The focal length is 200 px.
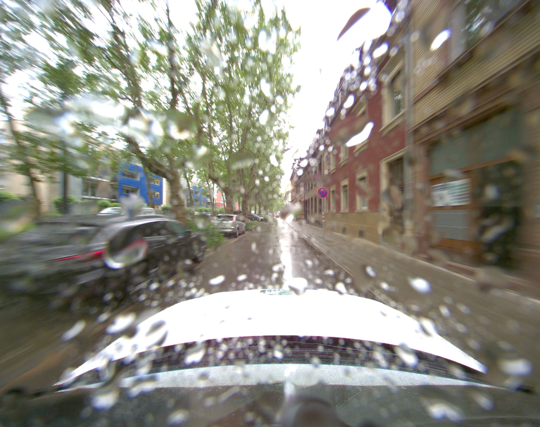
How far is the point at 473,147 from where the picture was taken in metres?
4.57

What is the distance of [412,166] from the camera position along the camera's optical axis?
637 cm

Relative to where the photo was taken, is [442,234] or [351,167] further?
[351,167]

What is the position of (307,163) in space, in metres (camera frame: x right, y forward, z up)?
(1.81, 10.85, 2.56)

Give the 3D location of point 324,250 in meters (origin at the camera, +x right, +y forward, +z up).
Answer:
(2.04, 8.06, -1.49)

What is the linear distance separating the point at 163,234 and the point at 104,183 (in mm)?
37746

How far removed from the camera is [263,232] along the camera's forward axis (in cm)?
1628

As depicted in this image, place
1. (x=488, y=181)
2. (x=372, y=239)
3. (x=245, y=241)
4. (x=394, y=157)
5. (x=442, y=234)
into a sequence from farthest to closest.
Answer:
(x=245, y=241) > (x=372, y=239) > (x=394, y=157) > (x=488, y=181) > (x=442, y=234)

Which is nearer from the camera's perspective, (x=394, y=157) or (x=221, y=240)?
(x=394, y=157)

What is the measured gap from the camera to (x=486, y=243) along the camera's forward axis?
19.5 feet

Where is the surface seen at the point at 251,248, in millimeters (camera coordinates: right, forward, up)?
(-940, 8520, -1510)

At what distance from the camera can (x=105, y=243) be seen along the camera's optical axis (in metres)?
3.00

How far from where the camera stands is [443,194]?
540cm

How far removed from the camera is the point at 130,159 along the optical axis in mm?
8152

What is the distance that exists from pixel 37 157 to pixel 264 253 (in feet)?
44.8

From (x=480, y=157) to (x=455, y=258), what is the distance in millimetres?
2408

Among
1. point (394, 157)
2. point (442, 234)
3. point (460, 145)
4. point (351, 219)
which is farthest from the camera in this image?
point (351, 219)

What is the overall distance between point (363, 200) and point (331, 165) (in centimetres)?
621

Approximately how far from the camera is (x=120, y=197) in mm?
33645

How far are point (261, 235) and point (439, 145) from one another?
1058 cm

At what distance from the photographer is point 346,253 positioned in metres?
7.22

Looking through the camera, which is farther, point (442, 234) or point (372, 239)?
point (372, 239)

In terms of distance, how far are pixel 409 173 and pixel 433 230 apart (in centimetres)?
184
